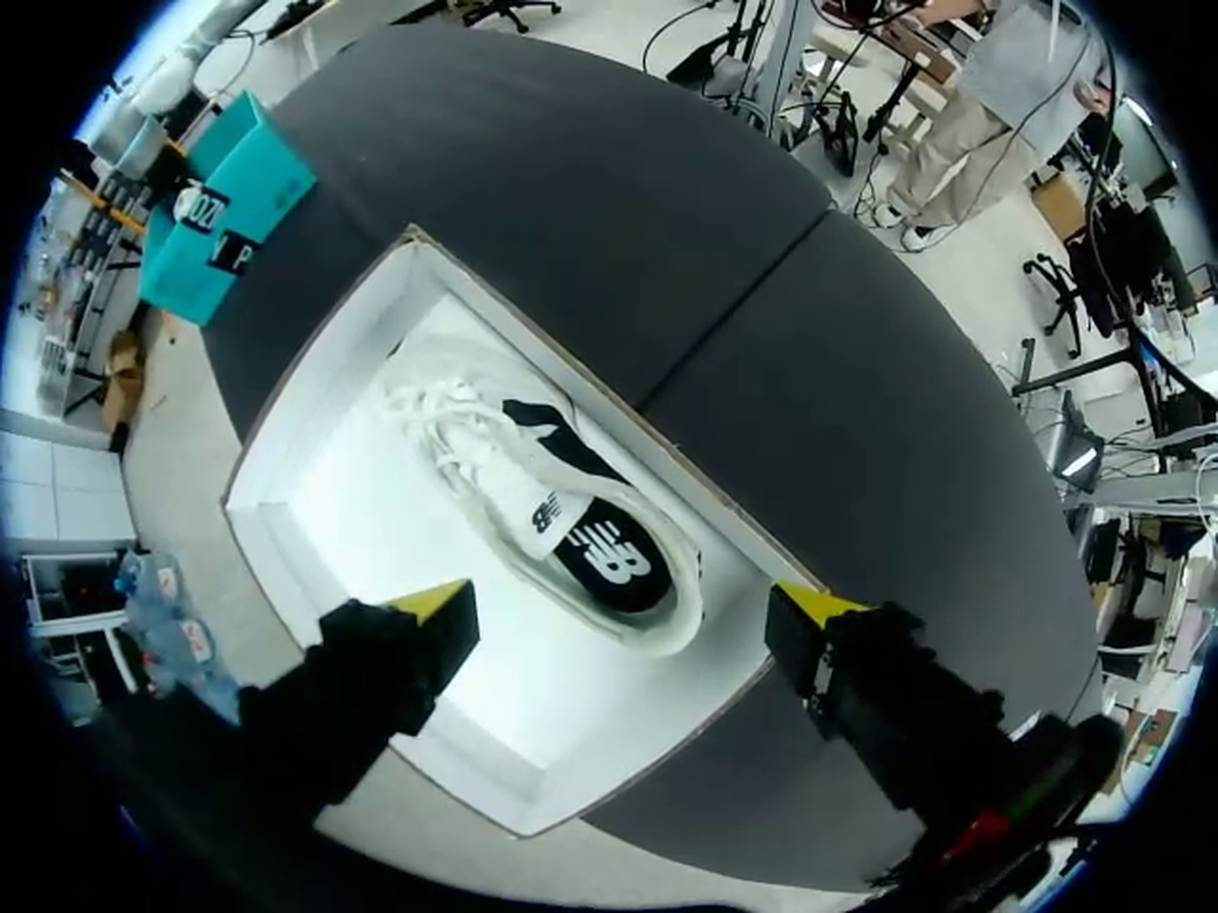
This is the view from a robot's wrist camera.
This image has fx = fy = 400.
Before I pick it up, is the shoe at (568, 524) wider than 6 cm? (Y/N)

Y

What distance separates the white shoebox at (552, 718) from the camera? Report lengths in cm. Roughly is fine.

~29 cm

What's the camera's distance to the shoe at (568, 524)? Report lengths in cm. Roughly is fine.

~22 cm

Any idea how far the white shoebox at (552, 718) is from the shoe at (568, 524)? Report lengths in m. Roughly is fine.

~0.20 m

